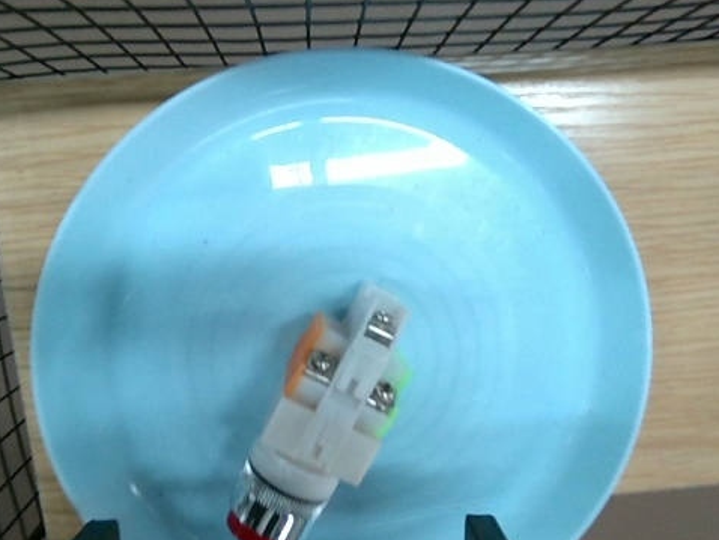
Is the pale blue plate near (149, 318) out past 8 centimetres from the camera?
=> yes
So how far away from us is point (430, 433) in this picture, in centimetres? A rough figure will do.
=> 20
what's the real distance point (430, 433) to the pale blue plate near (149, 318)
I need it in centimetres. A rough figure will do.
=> 10
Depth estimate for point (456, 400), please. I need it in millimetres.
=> 197
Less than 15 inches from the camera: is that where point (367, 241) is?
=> yes
